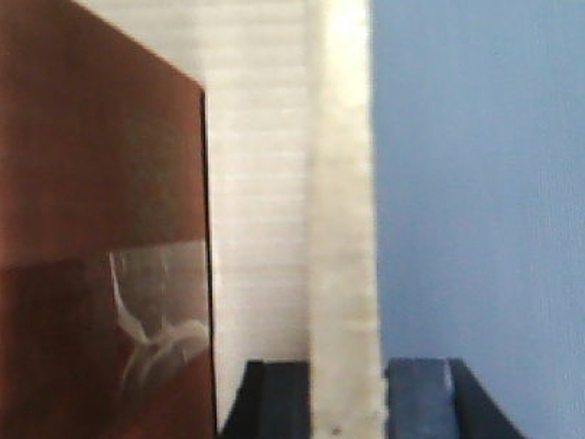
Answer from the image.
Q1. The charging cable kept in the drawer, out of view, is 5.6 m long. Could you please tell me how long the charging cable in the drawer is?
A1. 5.6 m

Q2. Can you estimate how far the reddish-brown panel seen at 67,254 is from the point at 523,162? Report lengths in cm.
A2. 32.5 cm.

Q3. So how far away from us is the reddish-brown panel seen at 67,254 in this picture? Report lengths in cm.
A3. 14.1 cm.

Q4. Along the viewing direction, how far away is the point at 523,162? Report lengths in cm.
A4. 41.0 cm.

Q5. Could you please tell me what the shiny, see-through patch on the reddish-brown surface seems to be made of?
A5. Clear plastic film

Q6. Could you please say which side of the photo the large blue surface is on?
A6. The large blue surface is on the right side of the photo.

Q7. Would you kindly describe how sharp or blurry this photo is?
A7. Blurry and low in detail

